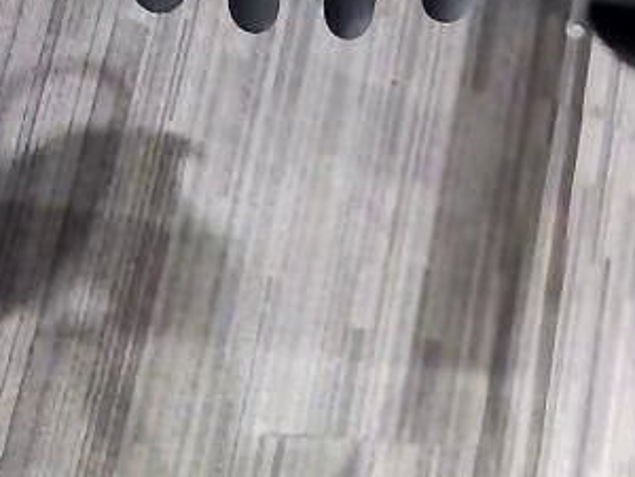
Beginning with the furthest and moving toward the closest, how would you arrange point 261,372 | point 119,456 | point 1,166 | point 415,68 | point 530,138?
point 530,138, point 415,68, point 261,372, point 119,456, point 1,166

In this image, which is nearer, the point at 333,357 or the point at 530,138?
the point at 333,357

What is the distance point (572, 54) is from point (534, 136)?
13.9 cm

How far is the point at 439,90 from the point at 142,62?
0.358m

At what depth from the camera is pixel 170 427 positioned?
649mm

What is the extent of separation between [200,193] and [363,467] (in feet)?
1.173

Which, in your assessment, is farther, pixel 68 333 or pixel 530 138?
pixel 530 138

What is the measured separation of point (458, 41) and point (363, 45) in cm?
14.1

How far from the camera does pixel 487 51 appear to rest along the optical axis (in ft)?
2.643

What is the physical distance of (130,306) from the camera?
0.624m

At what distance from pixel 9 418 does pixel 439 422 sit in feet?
1.533

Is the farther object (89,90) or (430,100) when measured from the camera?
(430,100)

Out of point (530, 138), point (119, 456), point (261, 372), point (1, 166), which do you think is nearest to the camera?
point (1, 166)

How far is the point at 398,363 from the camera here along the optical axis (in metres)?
0.764

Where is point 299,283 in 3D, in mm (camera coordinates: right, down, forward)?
(-19, 46, 702)

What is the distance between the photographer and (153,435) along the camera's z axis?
0.642 metres

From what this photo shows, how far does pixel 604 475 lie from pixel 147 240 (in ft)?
2.315

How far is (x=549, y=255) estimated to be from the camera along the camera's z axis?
2.833 ft

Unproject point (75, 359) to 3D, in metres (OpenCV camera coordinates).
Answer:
(-0.220, 0.108, 0.605)

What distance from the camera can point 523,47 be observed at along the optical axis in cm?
83.2

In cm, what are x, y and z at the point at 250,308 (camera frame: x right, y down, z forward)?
(-6.8, 7.0, 67.9)

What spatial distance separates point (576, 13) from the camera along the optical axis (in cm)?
87.2

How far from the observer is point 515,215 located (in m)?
0.836
